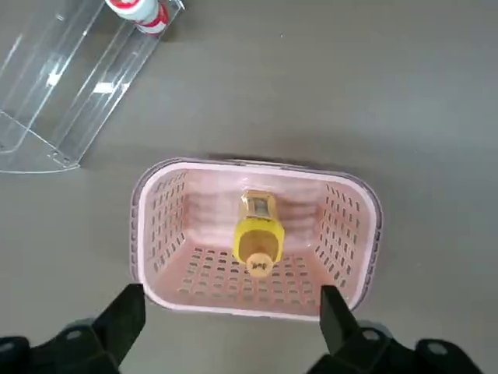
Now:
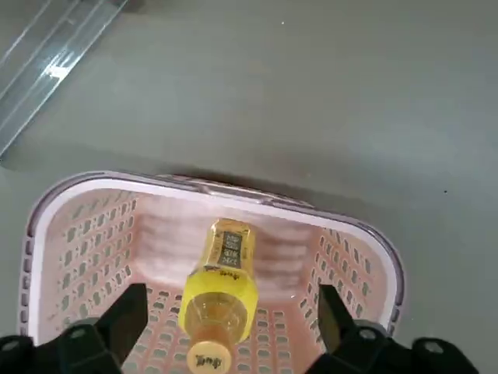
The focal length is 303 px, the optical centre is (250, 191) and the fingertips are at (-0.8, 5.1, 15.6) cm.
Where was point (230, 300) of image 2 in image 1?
[267, 233]
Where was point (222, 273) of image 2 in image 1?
[259, 219]
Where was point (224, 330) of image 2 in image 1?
[266, 249]
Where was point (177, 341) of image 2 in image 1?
[228, 278]
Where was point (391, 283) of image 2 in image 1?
[372, 214]
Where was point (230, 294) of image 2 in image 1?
[267, 230]
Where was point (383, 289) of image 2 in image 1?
[367, 220]
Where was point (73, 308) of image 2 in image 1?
[157, 256]
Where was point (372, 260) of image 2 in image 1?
[359, 201]
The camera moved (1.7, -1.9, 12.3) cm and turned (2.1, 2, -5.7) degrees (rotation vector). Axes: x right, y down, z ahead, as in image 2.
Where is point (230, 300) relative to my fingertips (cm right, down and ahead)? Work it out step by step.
Same point in image 1: (267, 233)
Lens distortion: small
With the camera's turn undone = (267, 233) rotated by (-2.1, -2, 5.7) degrees = (252, 245)
Parallax in y = 245 - 300 = -55 px
Pixels from centre = 245 - 191 = 54 px
Depth = (focal length * move down - pixels from centre * move ahead) / parallax = (303 * (-1.9) - 54 * 12.3) / (-55) = (-575.7 - 664.2) / (-55) = -1239.9 / (-55) = 22.5 cm
Right of the camera = (x - centre x) * depth / focal length = (230 - 250) * 22.5 / 303 = -1.5 cm
Down from the camera = (y - centre y) * depth / focal length = (300 - 191) * 22.5 / 303 = 8.1 cm
Offset = (right, down, depth) - fingertips = (-1.5, 8.1, 22.5) - (-0.8, 5.1, 15.6) = (-0.7, 3.0, 6.9) cm
Between the fingers? no
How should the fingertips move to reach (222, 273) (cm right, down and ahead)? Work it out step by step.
Same point in image 1: (259, 219)
Lens distortion: small
With the camera's turn undone = (259, 219) rotated by (-2.1, -2, 5.7) degrees = (245, 230)
Parallax in y = 230 - 273 = -43 px
Pixels from centre = 230 - 191 = 39 px
Depth = (focal length * move down - pixels from centre * move ahead) / parallax = (303 * (-1.9) - 39 * 12.3) / (-43) = (-575.7 - 479.7) / (-43) = -1055.4 / (-43) = 24.5 cm
Right of the camera = (x - centre x) * depth / focal length = (222 - 250) * 24.5 / 303 = -2.3 cm
Down from the camera = (y - centre y) * depth / focal length = (273 - 191) * 24.5 / 303 = 6.6 cm
Offset = (right, down, depth) - fingertips = (-2.3, 6.6, 24.5) - (-0.8, 5.1, 15.6) = (-1.5, 1.5, 8.9) cm
Between the fingers? no
